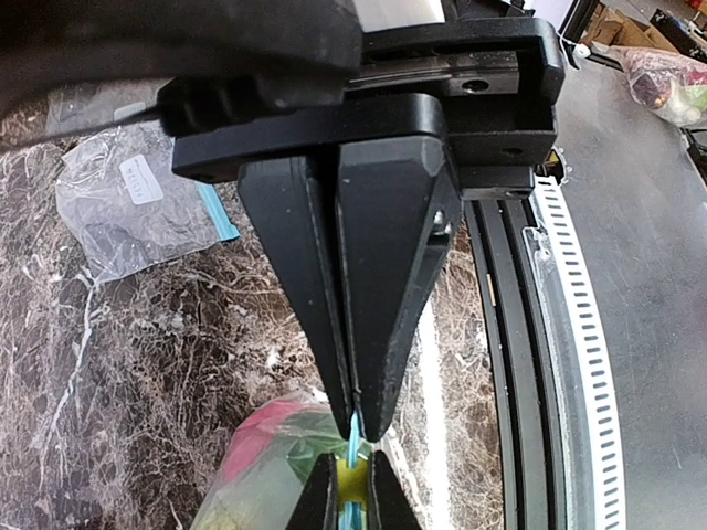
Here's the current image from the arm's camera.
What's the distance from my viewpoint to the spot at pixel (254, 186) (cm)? About 8.3 cm.
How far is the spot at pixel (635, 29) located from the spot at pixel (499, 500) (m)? About 3.304 m.
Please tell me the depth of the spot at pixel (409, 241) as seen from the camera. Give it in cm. About 7.5 cm.
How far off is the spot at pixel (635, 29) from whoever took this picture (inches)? About 73.4 in.
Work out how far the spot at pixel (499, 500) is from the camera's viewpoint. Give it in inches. About 9.0 in.
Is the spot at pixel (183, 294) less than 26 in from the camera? Yes.
